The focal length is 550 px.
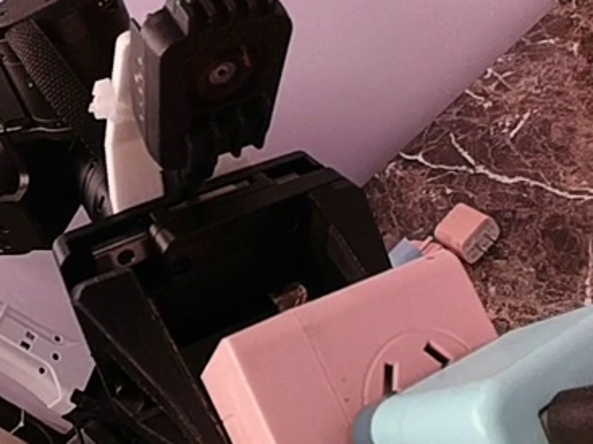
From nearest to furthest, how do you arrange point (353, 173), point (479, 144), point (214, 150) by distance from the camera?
point (214, 150), point (479, 144), point (353, 173)

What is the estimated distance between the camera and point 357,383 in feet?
0.347

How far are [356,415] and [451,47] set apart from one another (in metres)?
0.679

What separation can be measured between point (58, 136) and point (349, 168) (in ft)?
1.707

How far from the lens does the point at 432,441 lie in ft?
0.234

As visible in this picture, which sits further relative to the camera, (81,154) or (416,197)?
(416,197)

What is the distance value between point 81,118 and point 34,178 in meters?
0.049

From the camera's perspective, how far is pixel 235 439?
0.414 feet

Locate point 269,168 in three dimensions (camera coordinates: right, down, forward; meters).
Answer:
(-0.010, -0.019, 0.200)

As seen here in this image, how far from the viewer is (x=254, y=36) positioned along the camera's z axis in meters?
0.126

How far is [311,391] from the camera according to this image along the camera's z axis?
0.103 m

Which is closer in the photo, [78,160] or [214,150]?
[214,150]

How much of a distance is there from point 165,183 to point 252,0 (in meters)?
0.084

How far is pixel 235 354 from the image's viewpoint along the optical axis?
0.103 meters

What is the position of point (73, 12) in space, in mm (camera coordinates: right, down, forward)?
(-83, -82, 189)

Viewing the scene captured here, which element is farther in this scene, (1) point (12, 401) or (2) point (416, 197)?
(1) point (12, 401)

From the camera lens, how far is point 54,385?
1.442 feet

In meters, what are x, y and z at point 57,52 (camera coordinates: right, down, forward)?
(-0.090, -0.067, 0.192)

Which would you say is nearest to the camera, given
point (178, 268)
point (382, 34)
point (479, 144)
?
point (178, 268)

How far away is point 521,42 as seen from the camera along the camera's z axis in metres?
0.656

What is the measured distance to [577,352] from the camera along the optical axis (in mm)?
67

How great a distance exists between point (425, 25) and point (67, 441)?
0.774m

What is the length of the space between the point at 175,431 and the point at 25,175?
14.3 cm
